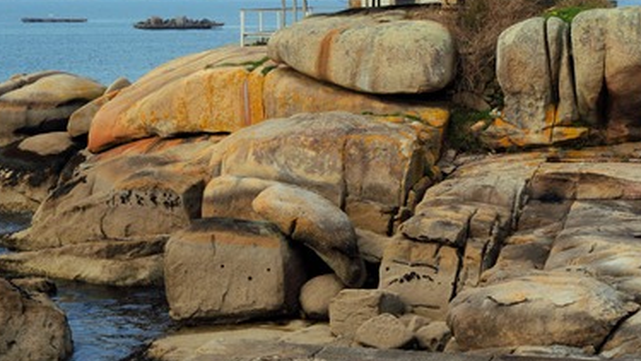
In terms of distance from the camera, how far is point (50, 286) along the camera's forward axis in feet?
65.5

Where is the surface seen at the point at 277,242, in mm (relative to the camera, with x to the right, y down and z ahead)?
(-582, 850, 16626)

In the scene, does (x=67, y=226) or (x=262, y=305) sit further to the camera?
(x=67, y=226)

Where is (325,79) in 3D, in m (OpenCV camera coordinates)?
(0.10, -1.98, 23.31)

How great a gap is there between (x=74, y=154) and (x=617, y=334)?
19.5 meters

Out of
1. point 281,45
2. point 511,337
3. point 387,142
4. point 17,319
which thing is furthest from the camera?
point 281,45

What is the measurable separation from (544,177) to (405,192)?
7.46 feet

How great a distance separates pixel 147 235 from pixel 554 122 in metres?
7.44

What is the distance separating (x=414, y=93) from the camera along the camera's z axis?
22376 mm

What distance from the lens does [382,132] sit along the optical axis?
20.0m

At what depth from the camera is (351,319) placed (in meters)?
14.5

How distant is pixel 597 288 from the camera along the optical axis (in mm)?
12196

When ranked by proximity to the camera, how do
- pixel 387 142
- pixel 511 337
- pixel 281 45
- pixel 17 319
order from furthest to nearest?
pixel 281 45, pixel 387 142, pixel 17 319, pixel 511 337

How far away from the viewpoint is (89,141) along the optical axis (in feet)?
87.5

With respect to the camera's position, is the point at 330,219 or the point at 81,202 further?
the point at 81,202

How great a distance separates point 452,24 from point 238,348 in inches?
531

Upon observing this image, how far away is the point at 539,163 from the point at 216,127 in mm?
7236

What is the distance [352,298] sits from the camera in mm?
14810

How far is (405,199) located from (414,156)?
2.53 feet

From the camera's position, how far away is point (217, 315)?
16778 mm

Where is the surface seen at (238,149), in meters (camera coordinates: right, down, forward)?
(-1.41, -0.54, 20.74)

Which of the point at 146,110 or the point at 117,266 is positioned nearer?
the point at 117,266

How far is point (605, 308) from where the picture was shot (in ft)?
38.8
